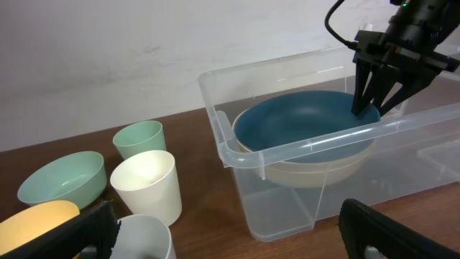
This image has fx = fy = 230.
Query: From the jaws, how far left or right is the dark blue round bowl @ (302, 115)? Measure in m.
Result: It comes to 0.132 metres right.
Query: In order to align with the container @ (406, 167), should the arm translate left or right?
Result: Right, as far as I can tell.
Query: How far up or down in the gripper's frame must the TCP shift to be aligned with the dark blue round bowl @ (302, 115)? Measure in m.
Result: It's 0.091 metres down in the gripper's frame.
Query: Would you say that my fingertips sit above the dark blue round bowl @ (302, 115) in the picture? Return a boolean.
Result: False.
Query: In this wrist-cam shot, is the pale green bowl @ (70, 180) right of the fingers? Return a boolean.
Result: false
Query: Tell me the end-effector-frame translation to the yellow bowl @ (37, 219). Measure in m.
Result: It's 0.252 metres left, 0.166 metres down and 0.148 metres forward.
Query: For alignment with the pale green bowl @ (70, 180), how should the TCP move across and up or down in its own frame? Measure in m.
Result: Move 0.287 metres left and 0.192 metres down.
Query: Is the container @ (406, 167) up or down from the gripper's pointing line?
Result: In the gripper frame, pointing straight at the container @ (406, 167) requires the gripper to move down.
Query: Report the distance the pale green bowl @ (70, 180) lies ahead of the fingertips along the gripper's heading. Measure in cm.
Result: 26.2 centimetres.
